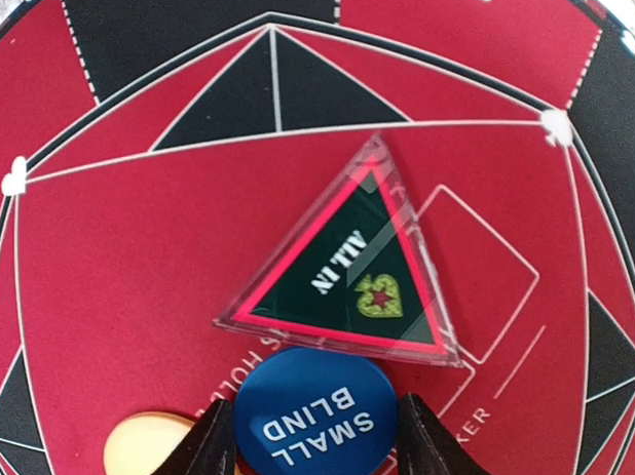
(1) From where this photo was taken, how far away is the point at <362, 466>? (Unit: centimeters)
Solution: 8.9cm
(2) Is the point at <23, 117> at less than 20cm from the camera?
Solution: yes
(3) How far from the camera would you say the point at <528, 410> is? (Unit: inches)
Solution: 3.8in
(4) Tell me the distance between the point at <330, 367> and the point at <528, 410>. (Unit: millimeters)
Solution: 72mm
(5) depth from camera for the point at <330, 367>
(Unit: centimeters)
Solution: 9.3cm
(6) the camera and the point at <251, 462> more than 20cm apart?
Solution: no
